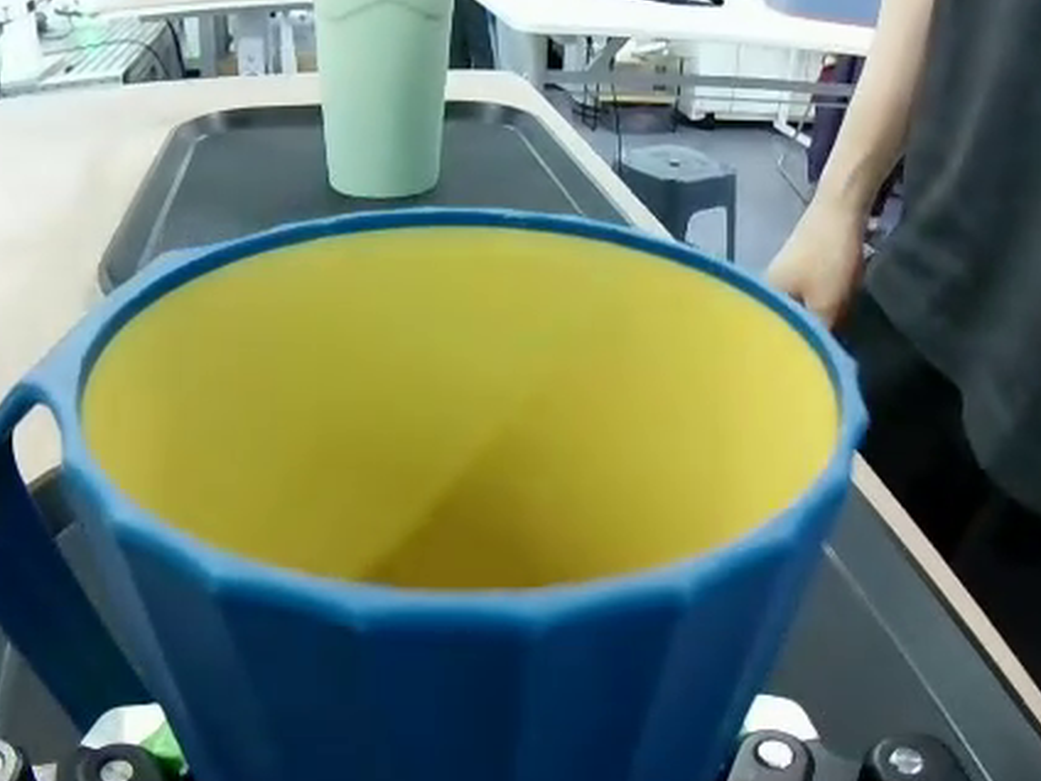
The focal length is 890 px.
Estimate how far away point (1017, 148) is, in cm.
34.3
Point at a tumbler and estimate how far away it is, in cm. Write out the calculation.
Location: (381, 55)
Edge pixels: (317, 57), (448, 57)
Apparent span = 448 − 317 = 131 px
True span ≈ 7.4 cm
Depth = focal length × true span / apparent span = 890 × 7.4 / 131 = 50.3 cm
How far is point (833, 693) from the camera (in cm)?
20.7
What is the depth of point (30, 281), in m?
0.41
